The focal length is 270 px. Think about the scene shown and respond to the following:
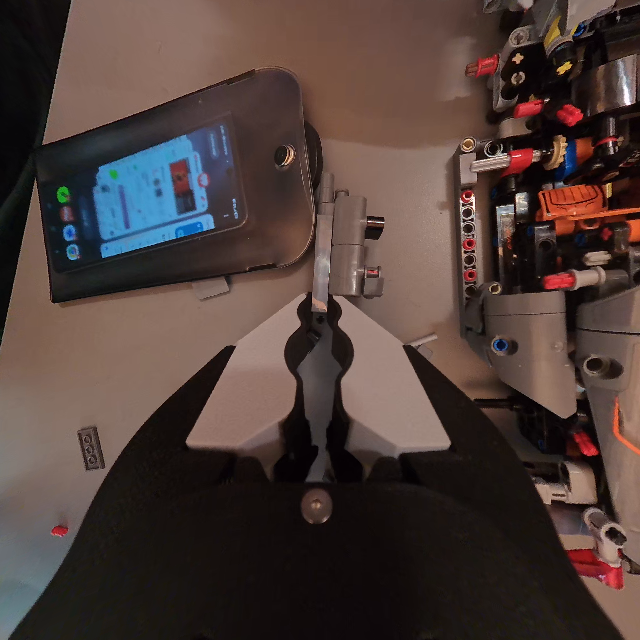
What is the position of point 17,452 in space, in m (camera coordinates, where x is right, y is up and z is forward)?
(-0.252, -0.110, 0.224)

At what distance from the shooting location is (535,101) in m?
0.108

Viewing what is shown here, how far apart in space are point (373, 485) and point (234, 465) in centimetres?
3.1

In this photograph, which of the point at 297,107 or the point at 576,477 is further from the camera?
the point at 297,107

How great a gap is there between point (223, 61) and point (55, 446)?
308mm

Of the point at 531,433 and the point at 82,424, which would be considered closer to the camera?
the point at 531,433

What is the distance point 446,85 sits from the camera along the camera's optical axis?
144mm

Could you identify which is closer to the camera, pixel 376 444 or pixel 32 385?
pixel 376 444

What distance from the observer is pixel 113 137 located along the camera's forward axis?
176 mm

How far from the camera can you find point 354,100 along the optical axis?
6.09 inches

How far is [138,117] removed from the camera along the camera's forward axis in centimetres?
17.2

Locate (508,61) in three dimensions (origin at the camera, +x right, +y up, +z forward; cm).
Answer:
(8.2, 11.2, 11.6)

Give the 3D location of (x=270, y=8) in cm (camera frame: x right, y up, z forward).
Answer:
(-3.0, 18.9, 16.2)

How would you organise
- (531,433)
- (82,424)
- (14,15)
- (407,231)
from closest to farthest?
(531,433), (407,231), (82,424), (14,15)

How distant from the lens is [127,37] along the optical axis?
0.185 m

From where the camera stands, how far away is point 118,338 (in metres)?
0.198

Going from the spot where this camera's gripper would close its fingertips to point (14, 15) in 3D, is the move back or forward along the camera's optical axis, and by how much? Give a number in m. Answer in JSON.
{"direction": "forward", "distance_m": 0.082}

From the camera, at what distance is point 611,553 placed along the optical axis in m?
0.094

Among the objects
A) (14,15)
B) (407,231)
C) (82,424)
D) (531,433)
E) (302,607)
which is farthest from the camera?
(14,15)

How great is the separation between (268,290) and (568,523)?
7.06 inches

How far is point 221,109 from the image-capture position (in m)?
0.156

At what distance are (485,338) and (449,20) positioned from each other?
0.168m

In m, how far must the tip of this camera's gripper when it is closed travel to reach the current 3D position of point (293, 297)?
0.023

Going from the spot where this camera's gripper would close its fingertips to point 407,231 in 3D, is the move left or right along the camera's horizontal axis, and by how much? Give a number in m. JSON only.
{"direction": "right", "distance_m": 0.049}

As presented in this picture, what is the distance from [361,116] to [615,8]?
100mm

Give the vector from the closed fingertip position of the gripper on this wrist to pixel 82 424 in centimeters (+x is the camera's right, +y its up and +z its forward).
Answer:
(-18.5, -9.6, 5.6)

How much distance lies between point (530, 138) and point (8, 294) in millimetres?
397
